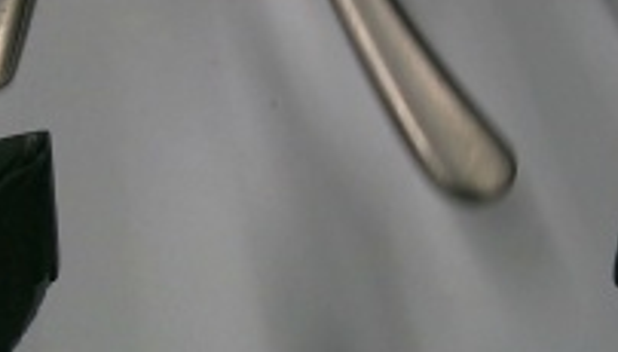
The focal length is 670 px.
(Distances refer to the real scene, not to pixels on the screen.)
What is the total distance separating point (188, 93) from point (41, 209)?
108 millimetres

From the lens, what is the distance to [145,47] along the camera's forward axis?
195 millimetres

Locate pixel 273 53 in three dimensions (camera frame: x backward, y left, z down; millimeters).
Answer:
(-192, 11, -36)

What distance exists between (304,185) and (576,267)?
7.0cm

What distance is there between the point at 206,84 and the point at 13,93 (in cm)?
5.8

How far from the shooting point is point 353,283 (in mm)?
169

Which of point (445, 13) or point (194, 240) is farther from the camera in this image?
point (445, 13)

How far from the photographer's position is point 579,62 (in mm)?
187

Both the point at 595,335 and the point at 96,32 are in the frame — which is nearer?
the point at 595,335

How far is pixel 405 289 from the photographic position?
6.62 inches

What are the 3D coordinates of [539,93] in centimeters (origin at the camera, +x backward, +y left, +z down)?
(-18.5, -6.3, -2.3)

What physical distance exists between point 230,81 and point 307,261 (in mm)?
56

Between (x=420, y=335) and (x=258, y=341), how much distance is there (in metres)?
0.039

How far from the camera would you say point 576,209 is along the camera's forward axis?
173mm

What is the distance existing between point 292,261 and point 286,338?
19 millimetres

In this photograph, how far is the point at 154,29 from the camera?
7.73 inches

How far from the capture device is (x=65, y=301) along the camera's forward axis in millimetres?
169

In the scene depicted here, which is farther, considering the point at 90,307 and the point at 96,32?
the point at 96,32

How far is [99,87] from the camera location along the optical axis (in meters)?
0.190

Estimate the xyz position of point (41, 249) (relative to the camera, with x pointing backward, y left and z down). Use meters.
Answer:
(-0.085, 0.035, 0.009)

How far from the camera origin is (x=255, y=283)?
0.557 feet
